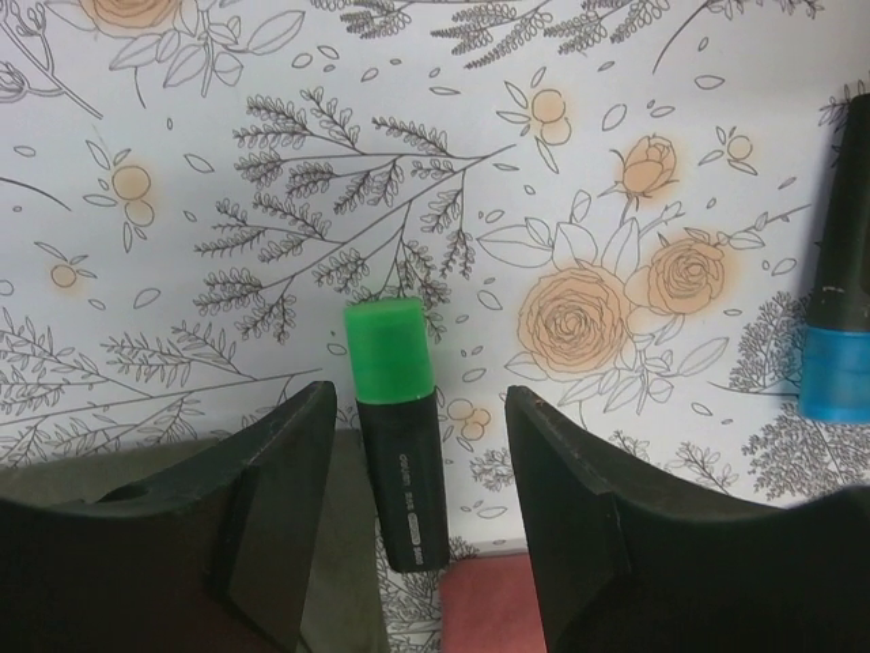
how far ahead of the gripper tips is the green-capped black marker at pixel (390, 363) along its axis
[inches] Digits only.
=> 0.9
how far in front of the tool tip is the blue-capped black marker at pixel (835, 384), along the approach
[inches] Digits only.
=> 0.7
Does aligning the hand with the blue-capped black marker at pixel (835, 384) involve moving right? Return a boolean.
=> True
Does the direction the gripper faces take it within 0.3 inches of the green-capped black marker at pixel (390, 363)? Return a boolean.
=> False
